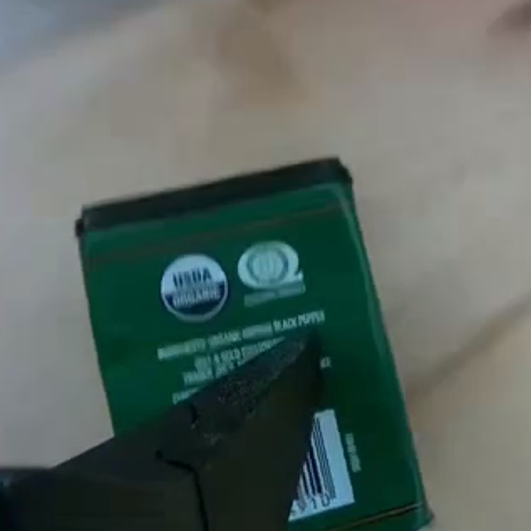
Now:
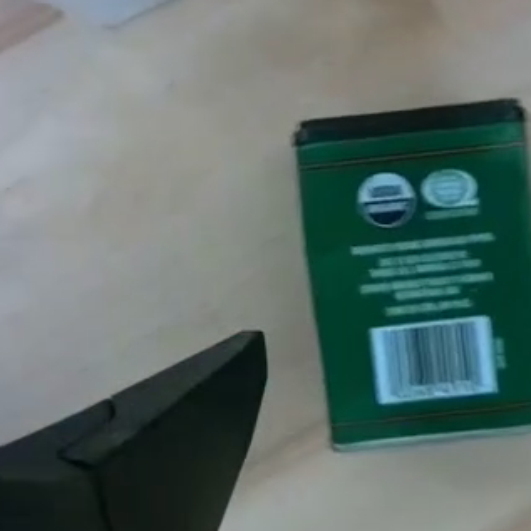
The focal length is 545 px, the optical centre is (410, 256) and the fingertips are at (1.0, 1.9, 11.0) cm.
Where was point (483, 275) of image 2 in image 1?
[318, 362]
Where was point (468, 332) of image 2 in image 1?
[308, 432]
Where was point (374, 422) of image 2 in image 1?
out of view
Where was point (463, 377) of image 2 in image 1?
[313, 491]
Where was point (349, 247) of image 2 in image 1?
[155, 349]
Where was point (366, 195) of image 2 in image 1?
[169, 284]
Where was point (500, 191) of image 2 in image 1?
[326, 261]
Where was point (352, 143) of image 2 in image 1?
[148, 225]
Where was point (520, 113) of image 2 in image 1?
[342, 173]
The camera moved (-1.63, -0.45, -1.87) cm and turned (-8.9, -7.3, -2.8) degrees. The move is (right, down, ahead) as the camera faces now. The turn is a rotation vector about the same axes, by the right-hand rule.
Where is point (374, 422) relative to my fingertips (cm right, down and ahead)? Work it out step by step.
In image 1: out of view, so can't triangulate
Estimated depth ≈ 12.8 cm
Right of the camera = (x - centre x) * depth / focal length = (374 - 410) * 12.8 / 545 = -0.8 cm
Down from the camera = (y - centre y) * depth / focal length = (422 - 256) * 12.8 / 545 = 3.9 cm
Offset = (right, down, depth) - fingertips = (-0.8, 3.9, 12.8) - (1.0, 1.9, 11.0) = (-1.8, 2.0, 1.8) cm
Between the fingers? no
